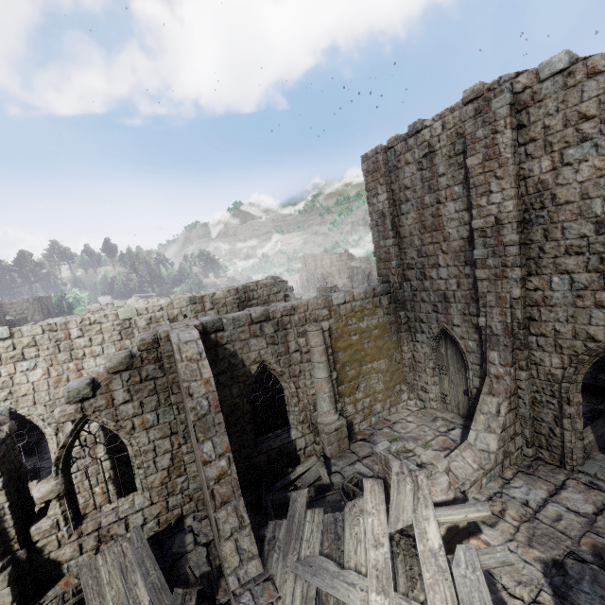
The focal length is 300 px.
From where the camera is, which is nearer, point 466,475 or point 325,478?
point 466,475

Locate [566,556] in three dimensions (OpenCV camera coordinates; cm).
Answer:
(597, 574, 684)

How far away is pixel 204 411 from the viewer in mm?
7320

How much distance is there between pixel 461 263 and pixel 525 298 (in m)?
2.38

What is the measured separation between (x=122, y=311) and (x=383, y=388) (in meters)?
11.5

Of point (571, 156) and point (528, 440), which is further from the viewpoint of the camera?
point (528, 440)

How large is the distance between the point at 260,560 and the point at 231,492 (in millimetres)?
1485

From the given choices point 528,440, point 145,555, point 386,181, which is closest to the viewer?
point 145,555

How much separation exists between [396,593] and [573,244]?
9.26 m

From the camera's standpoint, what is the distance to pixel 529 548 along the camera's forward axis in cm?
712

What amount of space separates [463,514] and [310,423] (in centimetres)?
660

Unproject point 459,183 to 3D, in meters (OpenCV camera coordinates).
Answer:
(5.52, -4.16, 10.60)

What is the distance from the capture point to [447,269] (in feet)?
38.4

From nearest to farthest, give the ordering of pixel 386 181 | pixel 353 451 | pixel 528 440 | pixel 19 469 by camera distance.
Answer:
pixel 19 469 → pixel 528 440 → pixel 353 451 → pixel 386 181

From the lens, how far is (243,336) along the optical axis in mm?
10523

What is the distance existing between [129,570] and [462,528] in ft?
26.8

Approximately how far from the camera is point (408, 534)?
6.04m

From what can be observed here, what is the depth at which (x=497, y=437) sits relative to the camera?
9.41m

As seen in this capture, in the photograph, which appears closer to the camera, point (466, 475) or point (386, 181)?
point (466, 475)

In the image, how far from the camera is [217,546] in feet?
24.7

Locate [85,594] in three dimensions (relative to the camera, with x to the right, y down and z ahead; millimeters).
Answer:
(-5043, 6779, 7031)

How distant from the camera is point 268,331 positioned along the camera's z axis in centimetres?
1098

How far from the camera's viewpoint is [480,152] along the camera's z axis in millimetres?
9453
